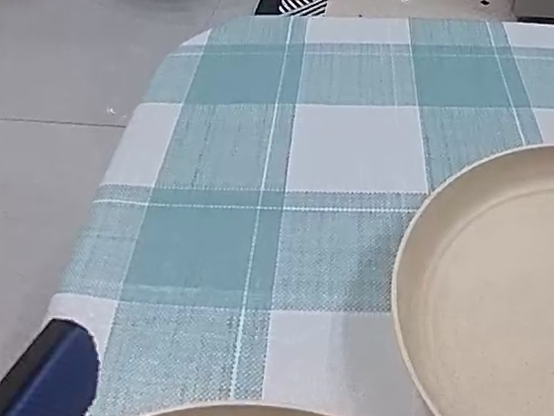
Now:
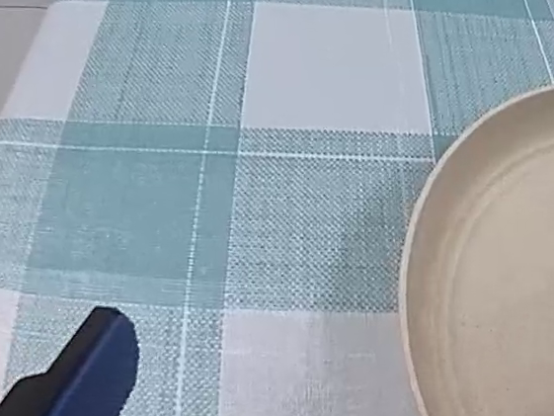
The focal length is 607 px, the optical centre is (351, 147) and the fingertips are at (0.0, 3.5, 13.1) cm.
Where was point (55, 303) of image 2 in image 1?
[146, 308]
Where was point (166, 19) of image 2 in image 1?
[229, 116]
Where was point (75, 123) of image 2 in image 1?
[161, 188]
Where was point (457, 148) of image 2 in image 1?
[439, 193]
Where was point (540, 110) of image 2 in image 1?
[509, 166]
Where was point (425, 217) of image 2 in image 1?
[414, 240]
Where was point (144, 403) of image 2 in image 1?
[209, 373]
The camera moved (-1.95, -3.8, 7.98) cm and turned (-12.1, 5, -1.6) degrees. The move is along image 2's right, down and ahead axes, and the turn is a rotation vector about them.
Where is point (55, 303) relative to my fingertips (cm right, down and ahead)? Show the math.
In image 1: (146, 308)
Lens distortion: noticeable, but triangulation still works here
Corrected for the turn = (146, 308) rotated by (12.1, -5, 1.6) degrees = (90, 173)
Parallax in y = 173 - 303 = -130 px
Pixels from centre = 173 - 147 = 26 px
Depth = (focal length * move down - pixels from centre * move ahead) / parallax = (607 * (-3.8) - 26 * 7.98) / (-130) = (-2306.6 - 207.48) / (-130) = -2514.08 / (-130) = 19.3 cm
Right of the camera ~ -10.5 cm
Down from the camera ~ 5.6 cm
Offset = (right, down, depth) - fingertips = (-10.5, 5.6, 19.3) - (0.0, 3.5, 13.1) = (-10.5, 2.1, 6.2) cm
Between the fingers? no
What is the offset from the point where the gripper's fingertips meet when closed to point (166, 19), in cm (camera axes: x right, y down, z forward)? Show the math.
In image 1: (229, 116)
Lens distortion: too large to triangulate
Depth by eye ~ 27.1 cm
Right of the camera ~ -8.7 cm
Down from the camera ~ -6.0 cm
Offset = (right, down, depth) - fingertips = (-8.7, -6.0, 27.1) - (0.0, 3.5, 13.1) = (-8.7, -9.5, 14.0) cm
Between the fingers? no
